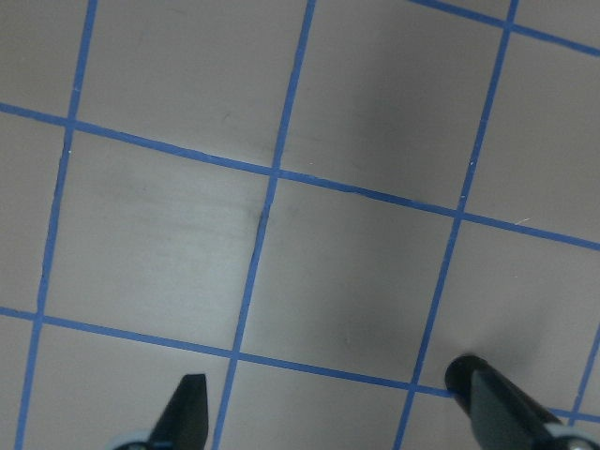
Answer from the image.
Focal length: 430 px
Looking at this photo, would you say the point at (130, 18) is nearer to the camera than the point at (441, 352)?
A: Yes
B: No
A
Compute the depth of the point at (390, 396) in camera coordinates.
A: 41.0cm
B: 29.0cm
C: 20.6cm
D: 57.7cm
D
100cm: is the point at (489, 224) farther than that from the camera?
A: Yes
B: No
B
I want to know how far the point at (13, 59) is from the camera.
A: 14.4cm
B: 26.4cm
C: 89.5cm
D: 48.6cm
D
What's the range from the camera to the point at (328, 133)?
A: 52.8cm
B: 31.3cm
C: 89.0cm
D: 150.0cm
A
